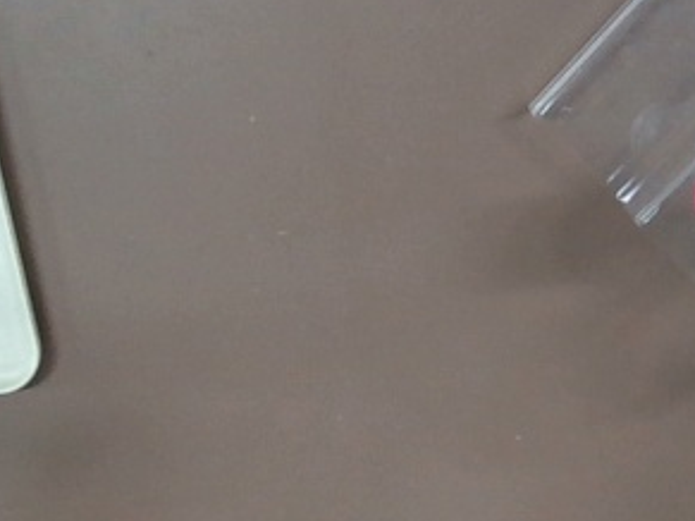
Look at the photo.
### Find the distance between the point at (402, 340) and the camera. In metres, please. A rough figure will do. Number only.
0.65

### If I'm looking through this camera, how far away is the point at (170, 469) (metres)? A rough figure will do. Number only.
0.70

### What's the depth of the point at (94, 34) in this frame (metres)? A rough figure will do. Number only.
0.62

